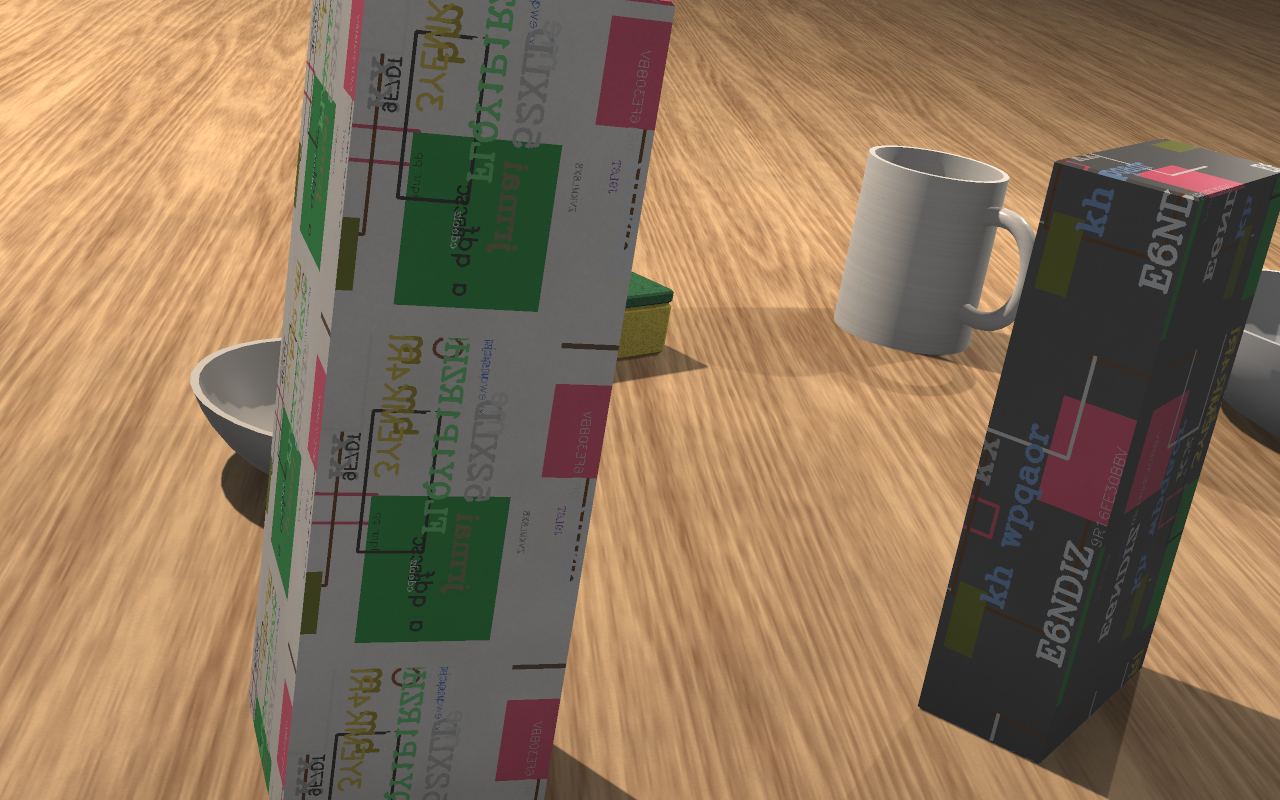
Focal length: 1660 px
As seen in the photo, which lies farther from the camera: the mug at (926, 251) or the box at (1097, 435)?
a. the mug b. the box
=> a. the mug
Give me the depth of the spot at pixel (843, 427).
a. 162.6 centimetres b. 74.8 centimetres
=> b. 74.8 centimetres
Depth estimate for the spot at pixel (618, 107), please.
a. 71.8 centimetres b. 35.9 centimetres
=> b. 35.9 centimetres
